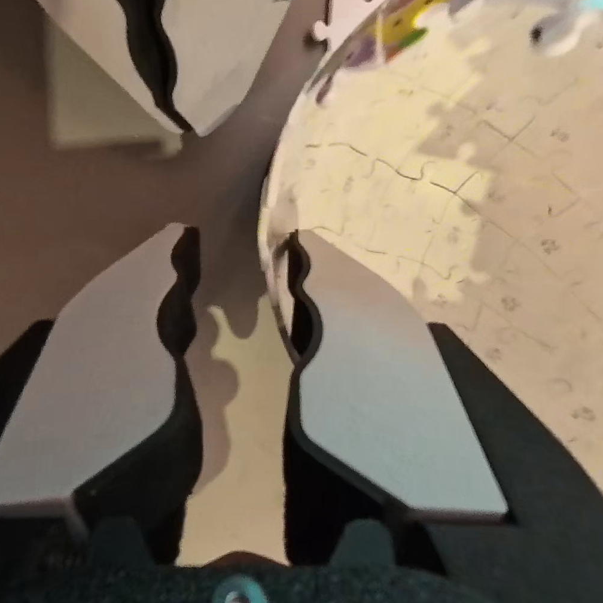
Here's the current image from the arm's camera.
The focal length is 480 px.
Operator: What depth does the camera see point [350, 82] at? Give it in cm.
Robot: 10.0
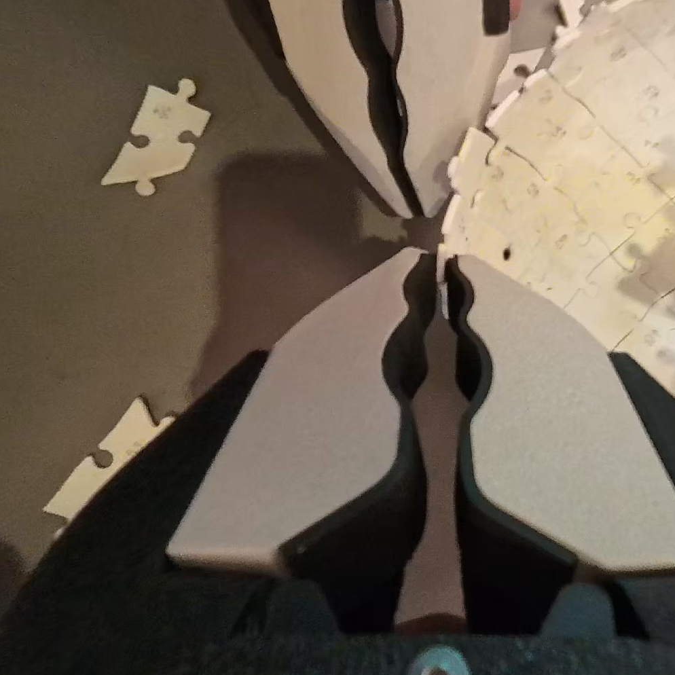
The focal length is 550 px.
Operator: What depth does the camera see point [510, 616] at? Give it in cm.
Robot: 17.1
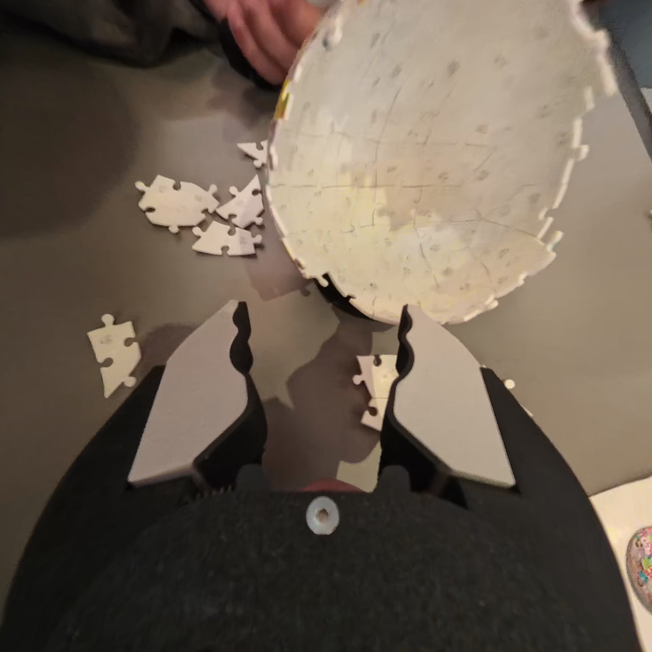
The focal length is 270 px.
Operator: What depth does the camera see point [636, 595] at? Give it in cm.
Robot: 14.8
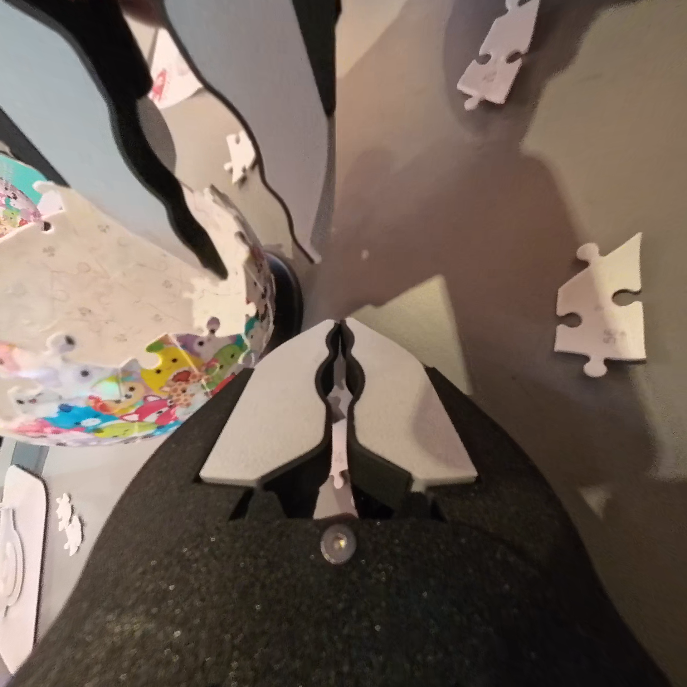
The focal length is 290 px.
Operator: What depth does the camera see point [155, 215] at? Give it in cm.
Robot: 9.3
